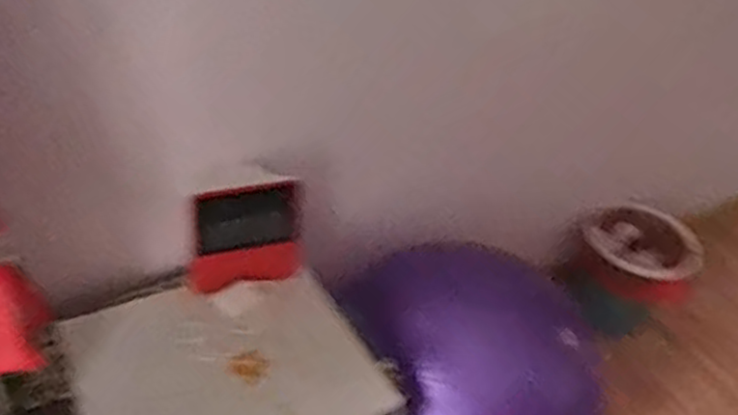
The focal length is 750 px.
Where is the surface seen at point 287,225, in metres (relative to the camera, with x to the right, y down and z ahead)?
(-0.152, 0.032, 1.366)

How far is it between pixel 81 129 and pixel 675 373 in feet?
5.488

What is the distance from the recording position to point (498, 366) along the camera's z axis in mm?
1545

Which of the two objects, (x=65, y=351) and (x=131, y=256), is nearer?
(x=65, y=351)

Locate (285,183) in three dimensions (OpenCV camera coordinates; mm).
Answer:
(-150, -42, 1318)

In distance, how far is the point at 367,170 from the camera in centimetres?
153.3

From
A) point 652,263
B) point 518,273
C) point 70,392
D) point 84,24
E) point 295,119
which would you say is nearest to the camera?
point 84,24

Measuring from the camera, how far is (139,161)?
119.7cm

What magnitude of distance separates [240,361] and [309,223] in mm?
377

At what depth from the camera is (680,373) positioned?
2.099 meters

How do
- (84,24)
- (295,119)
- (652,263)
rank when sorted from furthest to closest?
(652,263), (295,119), (84,24)

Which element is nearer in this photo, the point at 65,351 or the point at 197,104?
the point at 65,351

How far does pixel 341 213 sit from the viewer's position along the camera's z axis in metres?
1.558

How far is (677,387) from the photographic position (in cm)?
209.6

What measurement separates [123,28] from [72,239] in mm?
364

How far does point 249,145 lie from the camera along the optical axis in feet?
4.315

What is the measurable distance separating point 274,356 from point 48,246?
0.402 metres

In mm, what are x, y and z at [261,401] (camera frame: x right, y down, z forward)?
(-167, 293, 1151)

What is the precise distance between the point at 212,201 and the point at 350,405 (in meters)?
0.413

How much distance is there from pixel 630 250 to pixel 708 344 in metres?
0.335

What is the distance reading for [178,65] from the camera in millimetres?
1145

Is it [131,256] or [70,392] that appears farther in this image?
[131,256]

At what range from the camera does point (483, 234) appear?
1.951 meters
